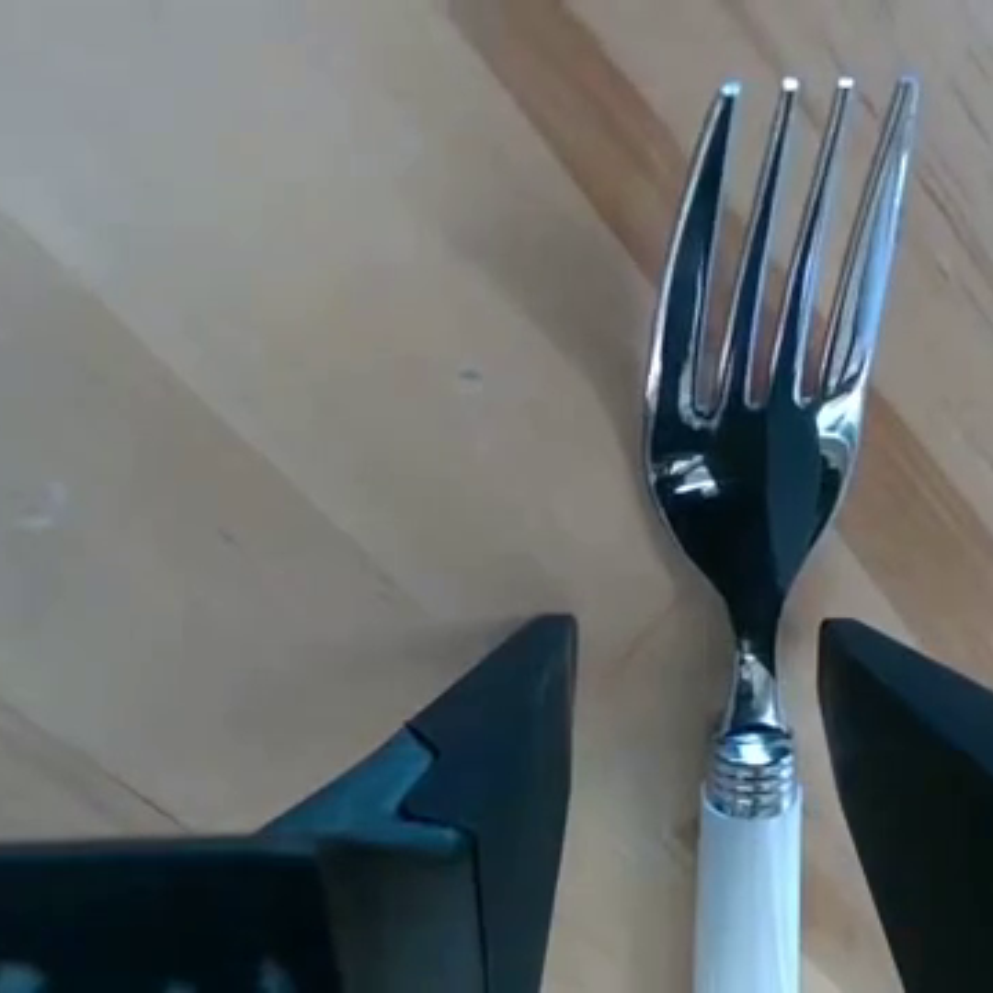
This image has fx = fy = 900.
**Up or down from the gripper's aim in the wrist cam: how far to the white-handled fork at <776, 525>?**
19 mm up

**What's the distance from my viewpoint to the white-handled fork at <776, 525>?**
Around 96 mm

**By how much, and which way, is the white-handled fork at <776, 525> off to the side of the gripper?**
5 mm right

